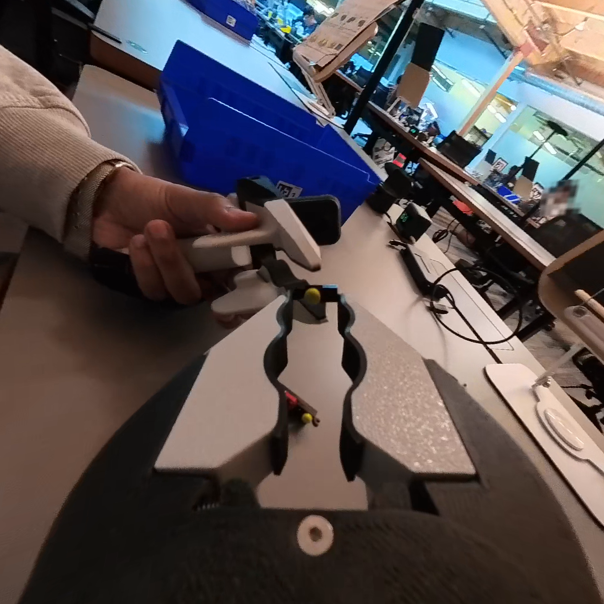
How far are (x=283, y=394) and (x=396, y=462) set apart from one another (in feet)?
0.104

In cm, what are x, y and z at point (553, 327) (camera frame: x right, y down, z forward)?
(309.8, 32.1, 360.9)

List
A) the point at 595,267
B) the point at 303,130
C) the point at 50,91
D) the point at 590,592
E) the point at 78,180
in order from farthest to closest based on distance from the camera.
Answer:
the point at 303,130, the point at 595,267, the point at 50,91, the point at 78,180, the point at 590,592

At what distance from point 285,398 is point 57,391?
164 mm

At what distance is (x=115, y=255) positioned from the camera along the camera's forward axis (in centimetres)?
21.5

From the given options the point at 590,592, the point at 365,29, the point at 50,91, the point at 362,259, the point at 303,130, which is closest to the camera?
the point at 590,592

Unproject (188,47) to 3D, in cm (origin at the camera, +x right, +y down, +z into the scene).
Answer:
(-15.6, -35.3, 46.6)

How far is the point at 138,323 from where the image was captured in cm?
22.9

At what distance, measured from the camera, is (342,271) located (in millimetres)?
443

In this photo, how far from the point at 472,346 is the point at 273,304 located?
0.467 meters

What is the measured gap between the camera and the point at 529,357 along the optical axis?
56.3cm

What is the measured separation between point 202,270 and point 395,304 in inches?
12.23

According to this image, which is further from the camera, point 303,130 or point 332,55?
point 332,55

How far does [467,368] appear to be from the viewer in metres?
0.419

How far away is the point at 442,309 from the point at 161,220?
44.2 centimetres

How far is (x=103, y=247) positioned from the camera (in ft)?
0.715

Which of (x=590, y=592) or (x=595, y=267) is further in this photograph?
(x=595, y=267)

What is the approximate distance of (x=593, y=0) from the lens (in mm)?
4536

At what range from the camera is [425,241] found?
782 mm

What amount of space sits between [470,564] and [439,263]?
740 millimetres

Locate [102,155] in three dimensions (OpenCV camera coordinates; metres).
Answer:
(-0.128, -0.093, 0.213)

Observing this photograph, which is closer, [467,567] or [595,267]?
[467,567]

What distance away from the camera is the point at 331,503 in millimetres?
196
